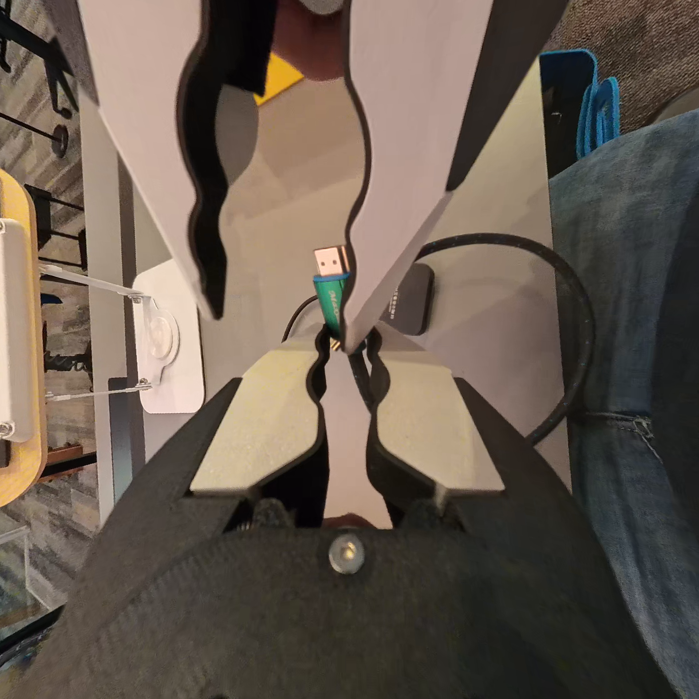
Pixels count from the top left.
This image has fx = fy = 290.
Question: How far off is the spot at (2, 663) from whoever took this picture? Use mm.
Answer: 2114

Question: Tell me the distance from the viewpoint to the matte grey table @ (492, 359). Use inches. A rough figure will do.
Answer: 9

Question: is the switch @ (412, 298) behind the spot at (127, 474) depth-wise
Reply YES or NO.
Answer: NO.

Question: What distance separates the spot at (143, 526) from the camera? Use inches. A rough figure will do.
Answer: 2

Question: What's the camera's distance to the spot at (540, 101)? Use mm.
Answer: 211

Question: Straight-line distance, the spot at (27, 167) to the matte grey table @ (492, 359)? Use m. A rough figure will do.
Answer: 4.42

